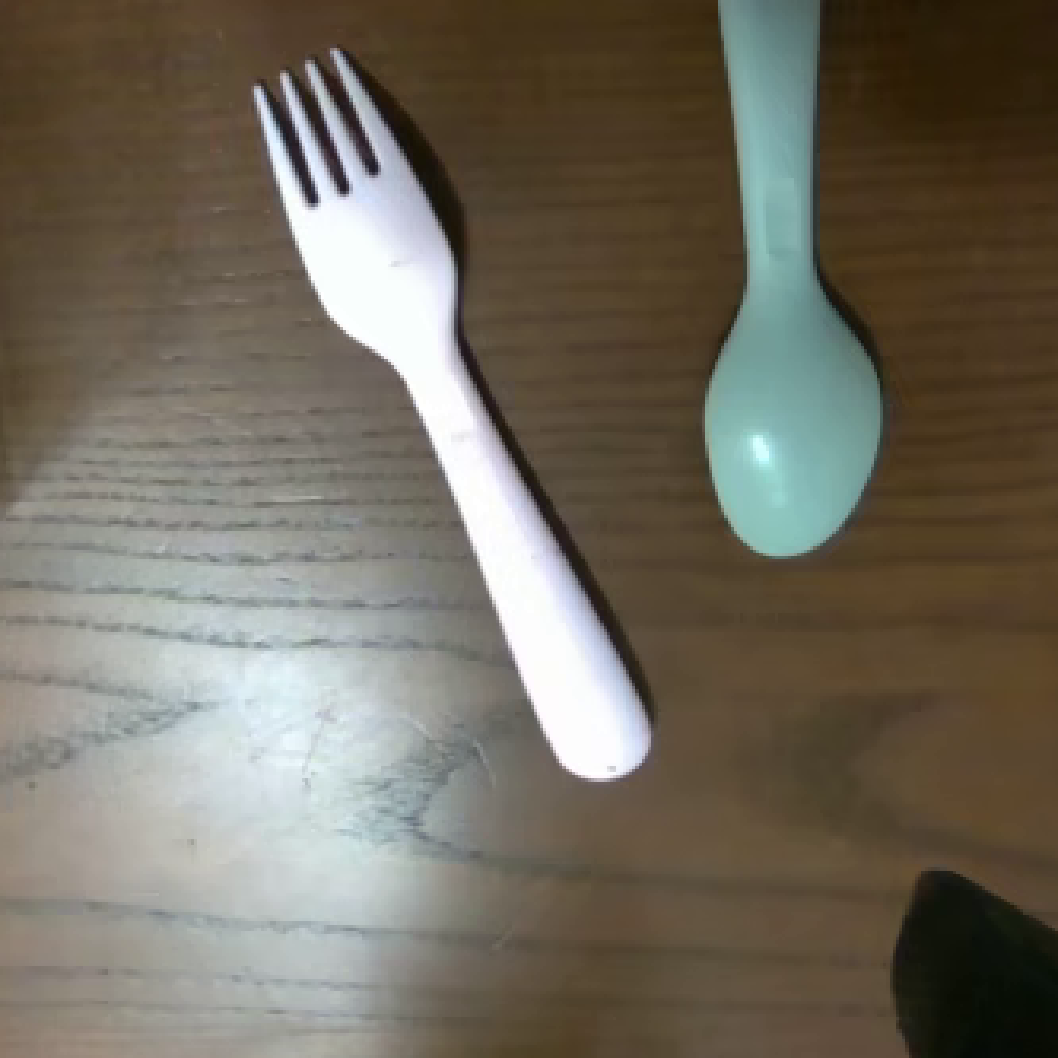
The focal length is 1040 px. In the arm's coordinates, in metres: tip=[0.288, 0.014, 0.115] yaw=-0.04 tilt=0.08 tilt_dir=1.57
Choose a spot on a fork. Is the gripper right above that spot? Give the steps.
Fork: pixel (366, 227)
Spot straight below the gripper: (410, 527)
Error right in the image: about -0.007 m
Error up in the image: about 0.060 m
Image right, in the arm's axes = (cos(yaw), sin(yaw)) = (cos(-0.04), sin(-0.04)) = (0.999, -0.040)
Image up, in the arm's axes = (-sin(yaw), cos(yaw)) = (0.040, 0.999)
Move = error right * image right + error up * image up = -0.007 * (0.999, -0.040) + 0.060 * (0.040, 0.999) = (-0.005, 0.060) m
Goal = tip + move = (0.288, 0.014) + (-0.005, 0.060) = (0.283, 0.074) m
Distance to move = sqrt((-0.005)^2 + 0.060^2) = 0.060 m
Lined up (within 0.02 m)? 0.060 >= 0.02, so no
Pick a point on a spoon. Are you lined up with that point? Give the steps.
Spoon: pixel (789, 411)
Spot straight below the gripper: (410, 527)
Error right in the image: about 0.072 m
Error up in the image: about 0.027 m
Image right, in the arm's axes = (cos(yaw), sin(yaw)) = (cos(-0.04), sin(-0.04)) = (0.999, -0.040)
Image up, in the arm's axes = (-sin(yaw), cos(yaw)) = (0.040, 0.999)
Move = error right * image right + error up * image up = 0.072 * (0.999, -0.040) + 0.027 * (0.040, 0.999) = (0.073, 0.024) m
Goal = tip + move = (0.288, 0.014) + (0.073, 0.024) = (0.361, 0.038) m
Distance to move = sqrt(0.073^2 + 0.024^2) = 0.077 m
Lined up (within 0.02 m)? 0.077 >= 0.02, so no
